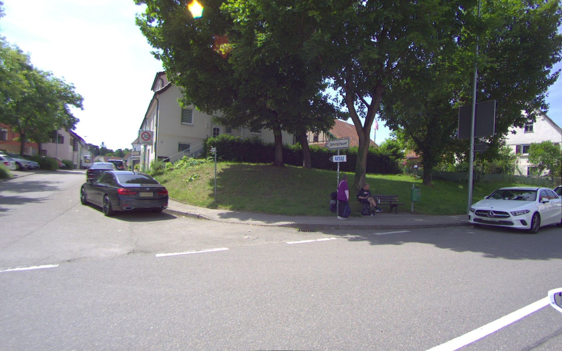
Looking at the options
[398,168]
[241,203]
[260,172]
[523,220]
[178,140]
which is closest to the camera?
[523,220]

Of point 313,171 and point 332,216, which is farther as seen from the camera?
point 313,171

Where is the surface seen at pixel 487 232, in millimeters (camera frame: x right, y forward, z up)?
(6156, 8689, -1580)

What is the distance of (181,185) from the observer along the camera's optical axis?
51.1 ft

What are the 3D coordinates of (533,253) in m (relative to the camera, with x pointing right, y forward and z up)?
(5.24, 6.04, -1.53)

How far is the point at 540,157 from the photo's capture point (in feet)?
88.0

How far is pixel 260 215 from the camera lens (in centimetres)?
1065

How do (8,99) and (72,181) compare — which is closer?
(72,181)

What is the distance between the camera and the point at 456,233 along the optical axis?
27.3ft

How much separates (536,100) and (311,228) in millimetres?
20811

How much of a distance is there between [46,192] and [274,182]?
437 inches

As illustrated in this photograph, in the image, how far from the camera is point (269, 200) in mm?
12448

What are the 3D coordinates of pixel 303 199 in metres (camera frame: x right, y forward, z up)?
(0.92, 12.69, -0.95)

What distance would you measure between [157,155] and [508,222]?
757 inches

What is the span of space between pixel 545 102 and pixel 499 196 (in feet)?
50.7

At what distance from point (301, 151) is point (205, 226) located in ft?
42.2

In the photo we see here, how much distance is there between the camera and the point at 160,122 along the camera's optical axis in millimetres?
21607

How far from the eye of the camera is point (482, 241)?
7.18 metres

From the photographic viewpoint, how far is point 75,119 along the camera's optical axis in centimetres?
4945

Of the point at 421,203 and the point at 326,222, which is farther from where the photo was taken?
the point at 421,203

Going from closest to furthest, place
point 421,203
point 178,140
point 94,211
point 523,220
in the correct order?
point 523,220, point 94,211, point 421,203, point 178,140

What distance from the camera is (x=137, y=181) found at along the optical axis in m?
9.90

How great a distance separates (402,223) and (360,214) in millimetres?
1668
